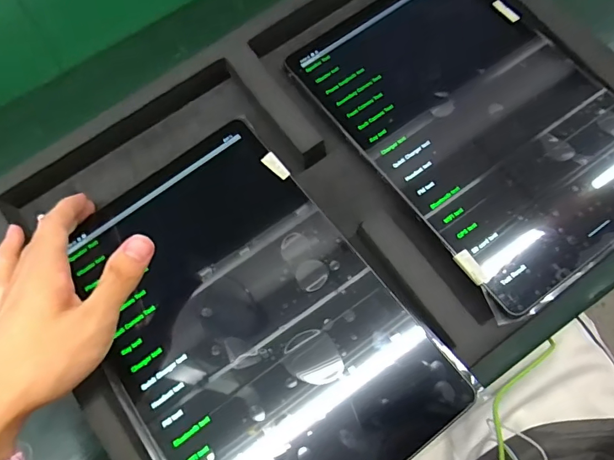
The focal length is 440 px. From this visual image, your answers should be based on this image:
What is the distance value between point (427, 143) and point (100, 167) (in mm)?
242

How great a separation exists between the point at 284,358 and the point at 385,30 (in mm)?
259

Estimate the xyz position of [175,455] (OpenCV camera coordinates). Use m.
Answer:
(-0.076, 0.131, 0.251)

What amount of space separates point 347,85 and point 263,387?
224 mm

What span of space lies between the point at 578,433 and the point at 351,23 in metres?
0.435

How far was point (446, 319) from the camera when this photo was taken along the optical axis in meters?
0.267

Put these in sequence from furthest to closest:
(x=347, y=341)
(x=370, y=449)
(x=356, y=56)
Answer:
(x=356, y=56) → (x=347, y=341) → (x=370, y=449)

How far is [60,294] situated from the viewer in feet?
0.800

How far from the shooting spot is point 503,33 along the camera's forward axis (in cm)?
33.4

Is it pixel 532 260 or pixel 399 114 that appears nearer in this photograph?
pixel 532 260

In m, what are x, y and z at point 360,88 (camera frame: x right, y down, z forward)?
(0.041, -0.106, 0.332)

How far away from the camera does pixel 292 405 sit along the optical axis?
253mm

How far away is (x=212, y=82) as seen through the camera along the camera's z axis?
360 mm

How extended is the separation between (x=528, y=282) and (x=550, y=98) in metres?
0.136

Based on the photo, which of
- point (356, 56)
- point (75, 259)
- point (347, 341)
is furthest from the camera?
point (356, 56)

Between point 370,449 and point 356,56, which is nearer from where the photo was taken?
point 370,449

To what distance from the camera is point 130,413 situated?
0.263m

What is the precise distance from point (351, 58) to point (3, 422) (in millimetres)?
314

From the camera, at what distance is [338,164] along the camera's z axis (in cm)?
32.6

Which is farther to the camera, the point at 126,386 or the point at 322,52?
the point at 322,52

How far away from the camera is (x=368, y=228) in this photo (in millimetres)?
289

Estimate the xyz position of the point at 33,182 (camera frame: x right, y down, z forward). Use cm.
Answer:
(-19.9, -3.4, 33.2)

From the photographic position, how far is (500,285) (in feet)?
0.865
